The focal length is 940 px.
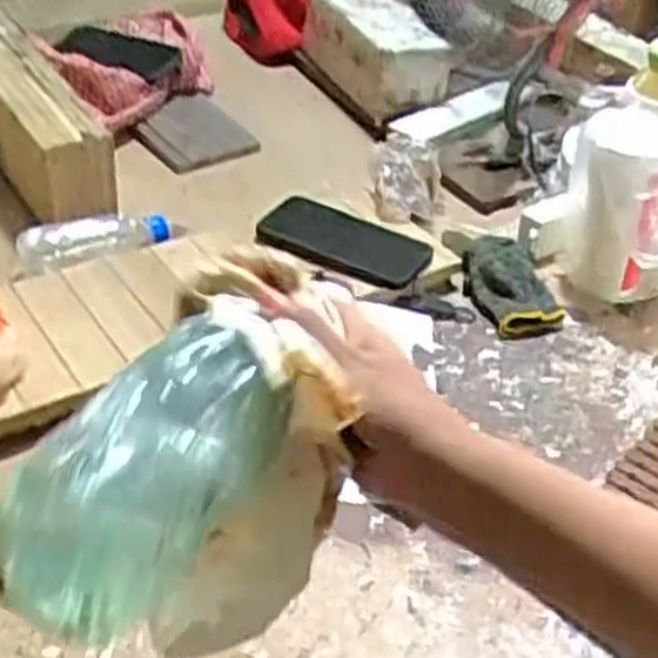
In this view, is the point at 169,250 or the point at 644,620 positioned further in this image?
the point at 169,250

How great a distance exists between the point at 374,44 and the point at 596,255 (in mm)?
524

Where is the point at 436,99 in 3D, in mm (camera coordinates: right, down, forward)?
(153, -327, 1331)

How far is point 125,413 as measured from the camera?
0.424 metres

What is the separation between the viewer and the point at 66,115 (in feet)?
3.393

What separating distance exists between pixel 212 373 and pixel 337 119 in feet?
3.089

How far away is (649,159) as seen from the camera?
34.40 inches

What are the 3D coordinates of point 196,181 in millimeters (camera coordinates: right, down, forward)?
(-159, -178, 1149)

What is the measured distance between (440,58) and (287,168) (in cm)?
29.3

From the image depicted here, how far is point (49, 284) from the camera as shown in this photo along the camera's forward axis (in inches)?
35.55

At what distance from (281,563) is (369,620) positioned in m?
0.177

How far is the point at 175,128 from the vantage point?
4.058ft

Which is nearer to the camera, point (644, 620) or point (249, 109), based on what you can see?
point (644, 620)

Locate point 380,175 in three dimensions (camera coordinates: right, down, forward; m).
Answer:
(0.059, -0.177, 1.082)

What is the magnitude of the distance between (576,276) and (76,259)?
20.33 inches

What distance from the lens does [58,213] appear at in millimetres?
1007

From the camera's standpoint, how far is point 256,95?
134.9 cm

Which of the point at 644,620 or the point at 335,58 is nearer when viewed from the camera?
the point at 644,620

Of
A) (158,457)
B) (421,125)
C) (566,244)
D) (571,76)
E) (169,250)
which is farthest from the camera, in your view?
(571,76)

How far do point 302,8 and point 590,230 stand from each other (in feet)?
2.516

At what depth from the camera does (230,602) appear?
482 millimetres

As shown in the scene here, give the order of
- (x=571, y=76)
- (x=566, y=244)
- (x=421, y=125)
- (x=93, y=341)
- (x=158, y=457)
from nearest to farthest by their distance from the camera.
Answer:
(x=158, y=457)
(x=93, y=341)
(x=566, y=244)
(x=421, y=125)
(x=571, y=76)

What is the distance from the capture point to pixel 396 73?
4.305 ft
